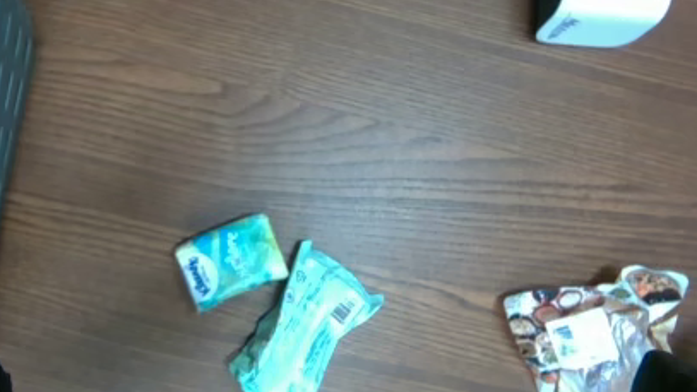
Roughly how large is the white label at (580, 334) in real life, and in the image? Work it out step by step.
Actual size ≈ 4.1 cm
Endpoints: (575, 316), (590, 367)
Size in the image = √((590 - 575)² + (367 - 316)²) = 53 px
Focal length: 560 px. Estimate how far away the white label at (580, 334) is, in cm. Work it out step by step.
Distance from the camera = focal length × actual size / size in the image = 560 × 4.1 / 53 = 43.3 cm
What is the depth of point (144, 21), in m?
0.449
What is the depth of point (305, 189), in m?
0.454
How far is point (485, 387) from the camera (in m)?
0.459
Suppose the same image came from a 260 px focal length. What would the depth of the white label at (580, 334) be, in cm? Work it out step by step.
Distance from the camera = focal length × actual size / size in the image = 260 × 4.1 / 53 = 20.1 cm
